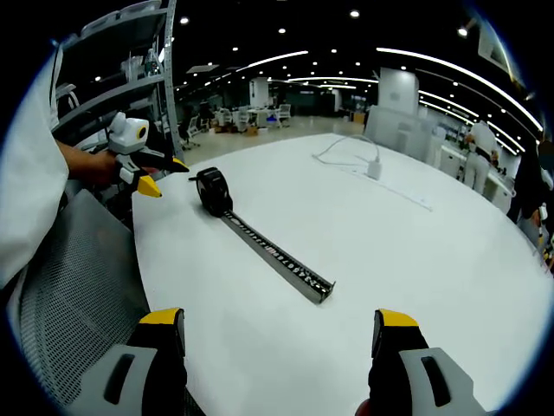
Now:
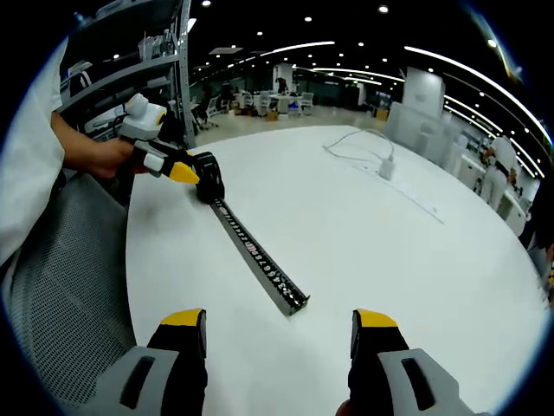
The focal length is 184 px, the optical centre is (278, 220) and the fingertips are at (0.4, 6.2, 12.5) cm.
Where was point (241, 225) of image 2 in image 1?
[256, 233]
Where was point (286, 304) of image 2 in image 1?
[316, 293]
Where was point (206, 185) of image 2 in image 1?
[215, 200]
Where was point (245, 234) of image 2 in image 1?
[262, 239]
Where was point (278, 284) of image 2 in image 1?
[304, 278]
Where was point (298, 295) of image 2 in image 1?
[324, 284]
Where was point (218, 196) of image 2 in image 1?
[227, 208]
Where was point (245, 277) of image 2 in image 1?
[270, 277]
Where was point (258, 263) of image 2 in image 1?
[281, 262]
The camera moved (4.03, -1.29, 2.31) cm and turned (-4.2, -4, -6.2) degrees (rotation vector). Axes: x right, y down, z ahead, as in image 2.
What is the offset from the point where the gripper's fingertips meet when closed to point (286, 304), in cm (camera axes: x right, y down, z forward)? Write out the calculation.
Same point in image 1: (316, 293)
Lens distortion: small
Corrected for the turn = (316, 293) rotated by (4.2, 4, 6.2) degrees = (321, 283)
Disparity in x = 321 - 286 = 35 px
Pixels from centre = 321 - 278 = 43 px
Depth = (focal length · move right - pixels from centre · move ahead) / disparity = (184 · 4.03 - 43 · 2.31) / 35 = (741.52 - 99.33) / 35 = 642.19 / 35 = 18.3 cm
Right of the camera ≈ 0.9 cm
Down from the camera ≈ 9.1 cm
Offset = (right, down, depth) - fingertips = (0.9, 9.1, 18.3) - (0.4, 6.2, 12.5) = (0.5, 2.9, 5.8) cm
Between the fingers? no
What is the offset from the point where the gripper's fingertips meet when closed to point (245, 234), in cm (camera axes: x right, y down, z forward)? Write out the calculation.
Same point in image 1: (262, 239)
Lens distortion: small
Corrected for the turn = (262, 239) rotated by (4.2, 4, 6.2) degrees = (274, 224)
Disparity in x = 274 - 245 = 29 px
Pixels from centre = 274 - 278 = -4 px
Depth = (focal length · move right - pixels from centre · move ahead) / disparity = (184 · 4.03 - (-4) · 2.31) / 29 = (741.52 - (-9.24)) / 29 = 750.76 / 29 = 25.9 cm
Right of the camera = (x - centre x) · depth / focal length = (245 - 278) · 25.9 / 184 = -4.6 cm
Down from the camera = (y - centre y) · depth / focal length = (234 - 220) · 25.9 / 184 = 2.0 cm
Offset = (right, down, depth) - fingertips = (-4.6, 2.0, 25.9) - (0.4, 6.2, 12.5) = (-5.0, -4.2, 13.4) cm
Between the fingers? no
